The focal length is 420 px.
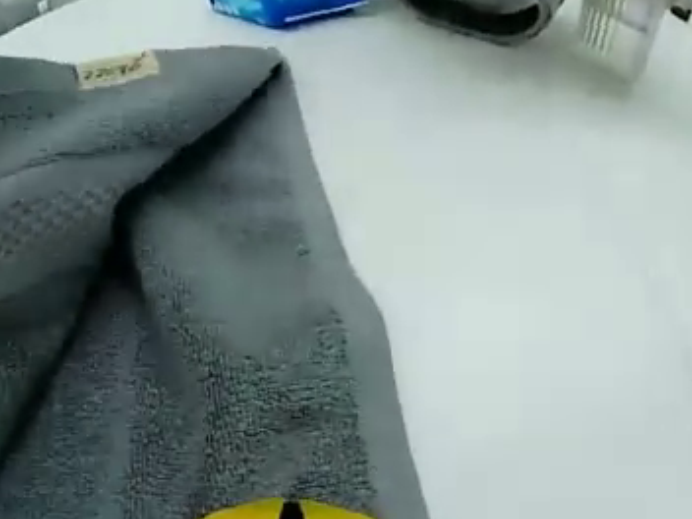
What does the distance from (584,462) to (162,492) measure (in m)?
0.14

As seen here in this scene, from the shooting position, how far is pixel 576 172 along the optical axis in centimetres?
21.5

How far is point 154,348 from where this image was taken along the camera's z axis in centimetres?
13.8

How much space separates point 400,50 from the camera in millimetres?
310

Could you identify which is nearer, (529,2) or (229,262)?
(229,262)

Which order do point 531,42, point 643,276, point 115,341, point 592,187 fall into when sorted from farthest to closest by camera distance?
point 531,42 > point 592,187 > point 643,276 > point 115,341

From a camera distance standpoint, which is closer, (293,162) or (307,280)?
(307,280)

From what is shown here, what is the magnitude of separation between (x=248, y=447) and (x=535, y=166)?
0.20 m

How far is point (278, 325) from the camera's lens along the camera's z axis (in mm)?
143

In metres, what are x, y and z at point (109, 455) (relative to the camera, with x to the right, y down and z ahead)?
(-0.079, 0.065, 0.112)

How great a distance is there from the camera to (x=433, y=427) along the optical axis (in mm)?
128

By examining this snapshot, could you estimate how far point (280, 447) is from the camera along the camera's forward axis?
0.382 feet

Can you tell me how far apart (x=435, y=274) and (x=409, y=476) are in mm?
81

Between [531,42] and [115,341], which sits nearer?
[115,341]

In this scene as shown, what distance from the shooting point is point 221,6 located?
39.3cm

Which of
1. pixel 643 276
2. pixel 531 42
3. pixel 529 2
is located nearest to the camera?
pixel 643 276

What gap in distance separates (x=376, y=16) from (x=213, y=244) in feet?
1.08

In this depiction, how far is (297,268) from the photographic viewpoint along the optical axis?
162 millimetres

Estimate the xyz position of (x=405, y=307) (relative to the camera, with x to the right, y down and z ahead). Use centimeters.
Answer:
(2.3, 1.8, 15.7)

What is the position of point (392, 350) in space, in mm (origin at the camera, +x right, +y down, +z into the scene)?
(17, 32, 145)

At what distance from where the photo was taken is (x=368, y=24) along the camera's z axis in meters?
0.35

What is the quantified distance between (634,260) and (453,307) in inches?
4.31

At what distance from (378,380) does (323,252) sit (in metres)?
0.06
